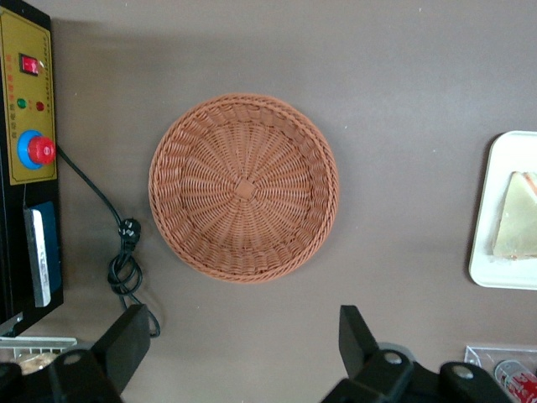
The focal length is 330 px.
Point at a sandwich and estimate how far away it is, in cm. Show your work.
Pixel: (517, 219)
Edges: (514, 172), (514, 259)
Size in the image = 259 - 172 = 87 px
Actual size ~ 14.7 cm
Distance = focal length * actual size / size in the image = 330 * 14.7 / 87 = 55.8 cm
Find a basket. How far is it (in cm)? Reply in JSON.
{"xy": [243, 186], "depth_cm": 53.7}
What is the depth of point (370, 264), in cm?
57.1
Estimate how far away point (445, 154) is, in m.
0.533
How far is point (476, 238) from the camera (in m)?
0.551
